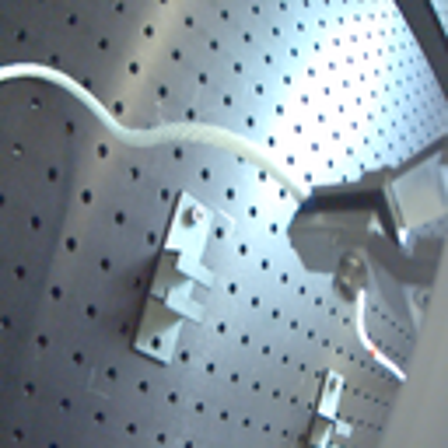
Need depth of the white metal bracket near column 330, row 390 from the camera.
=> Roughly 34.7 centimeters.
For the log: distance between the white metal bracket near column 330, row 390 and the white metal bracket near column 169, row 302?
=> Roughly 20.9 centimeters in a straight line.
